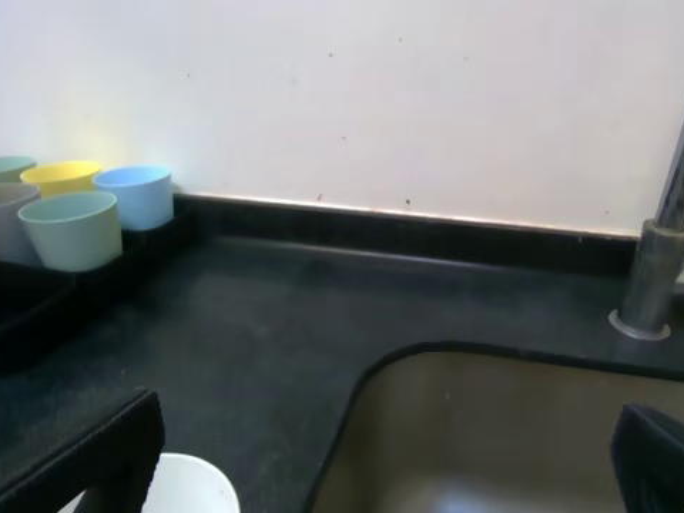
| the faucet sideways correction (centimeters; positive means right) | 20.7 |
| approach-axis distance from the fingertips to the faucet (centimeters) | 23.9 |
